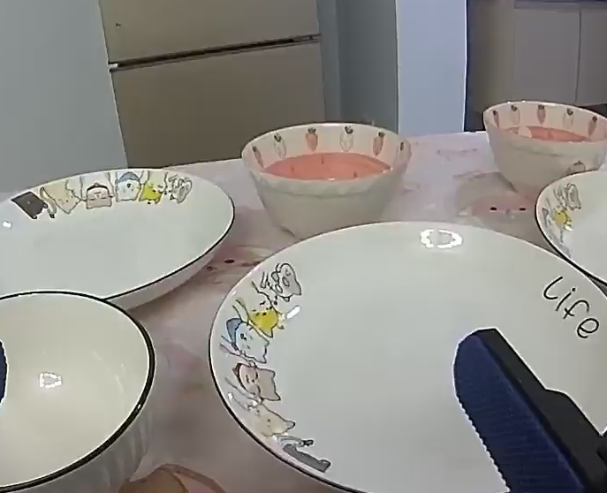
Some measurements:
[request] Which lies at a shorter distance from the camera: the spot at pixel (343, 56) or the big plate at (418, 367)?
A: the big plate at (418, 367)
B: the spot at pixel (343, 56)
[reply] A
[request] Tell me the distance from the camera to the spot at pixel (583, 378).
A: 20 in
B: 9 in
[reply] B
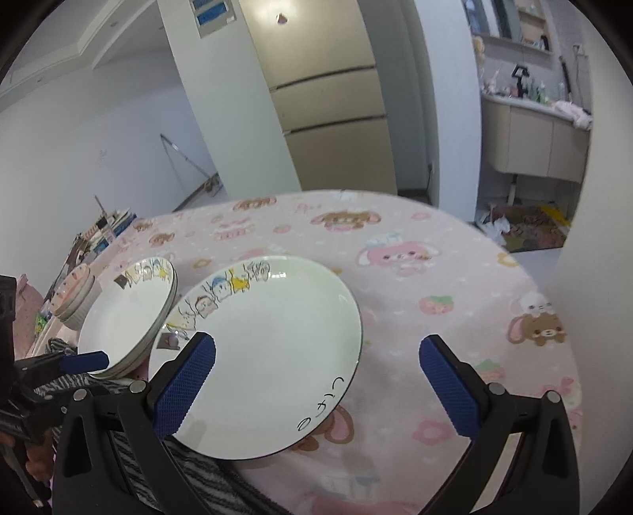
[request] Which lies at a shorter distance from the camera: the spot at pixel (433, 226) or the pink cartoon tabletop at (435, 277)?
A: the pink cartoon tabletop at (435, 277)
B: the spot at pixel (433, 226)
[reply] A
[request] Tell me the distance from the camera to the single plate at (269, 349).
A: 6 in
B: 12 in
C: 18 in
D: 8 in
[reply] D
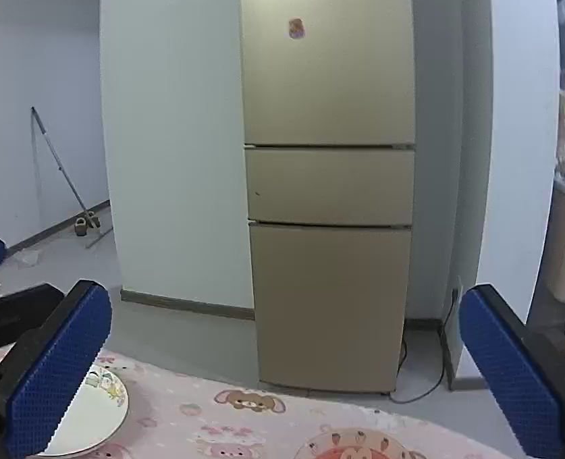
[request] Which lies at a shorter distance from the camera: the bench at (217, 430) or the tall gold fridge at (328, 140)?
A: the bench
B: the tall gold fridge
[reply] A
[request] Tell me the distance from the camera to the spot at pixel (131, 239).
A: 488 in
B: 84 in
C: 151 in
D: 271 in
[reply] B
